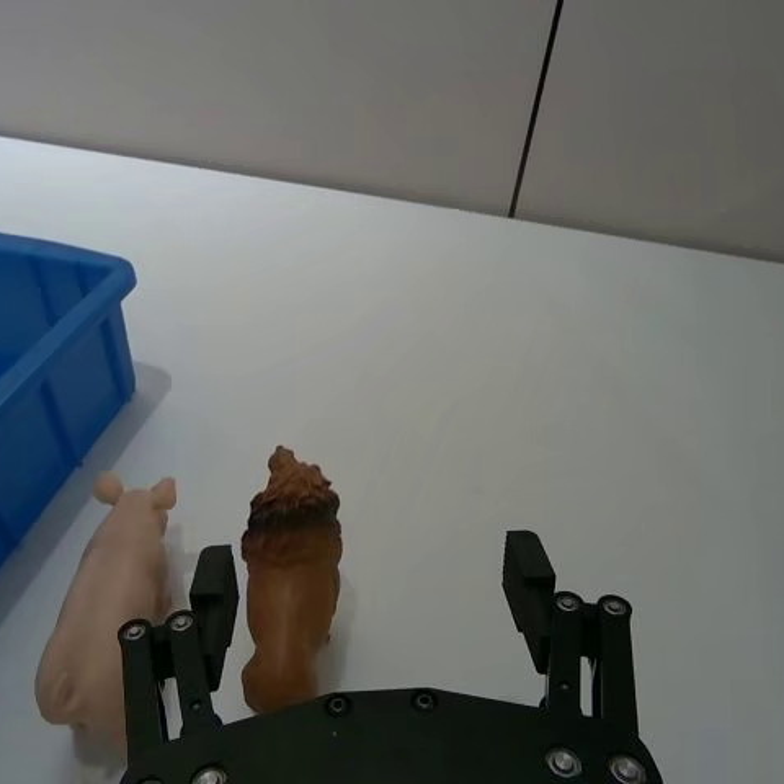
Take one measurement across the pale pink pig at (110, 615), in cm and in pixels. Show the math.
True size: about 8.3 cm
Opposite edges: (76, 727), (151, 487)
Apparent size = sqrt((151 - 76)^2 + (727 - 487)^2) = 251 px
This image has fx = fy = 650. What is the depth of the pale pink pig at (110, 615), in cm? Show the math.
Depth = focal length * true size / apparent size = 650 * 8.3 / 251 = 21.5 cm
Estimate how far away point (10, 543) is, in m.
0.261
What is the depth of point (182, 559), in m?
0.271
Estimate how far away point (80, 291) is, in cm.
31.3
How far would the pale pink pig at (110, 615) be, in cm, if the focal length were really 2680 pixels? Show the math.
Depth = focal length * true size / apparent size = 2680 * 8.3 / 251 = 88.6 cm
